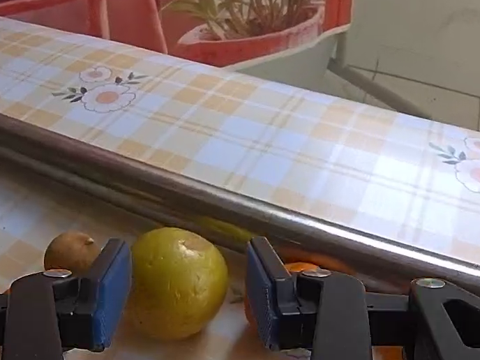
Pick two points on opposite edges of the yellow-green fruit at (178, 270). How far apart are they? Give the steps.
Actual size ≈ 4.6 cm
Endpoints: (173, 339), (182, 230)
Size in pixels = √((182 - 173)² + (339 - 230)²) = 109 px
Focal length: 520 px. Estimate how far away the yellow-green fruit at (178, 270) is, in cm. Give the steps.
Distance from the camera = focal length · actual size / size in pixels = 520 · 4.6 / 109 = 21.9 cm
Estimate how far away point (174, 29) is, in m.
0.911
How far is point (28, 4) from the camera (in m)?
0.731
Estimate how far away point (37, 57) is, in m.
0.448
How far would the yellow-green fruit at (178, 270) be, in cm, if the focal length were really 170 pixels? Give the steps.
Distance from the camera = focal length · actual size / size in pixels = 170 · 4.6 / 109 = 7.2 cm
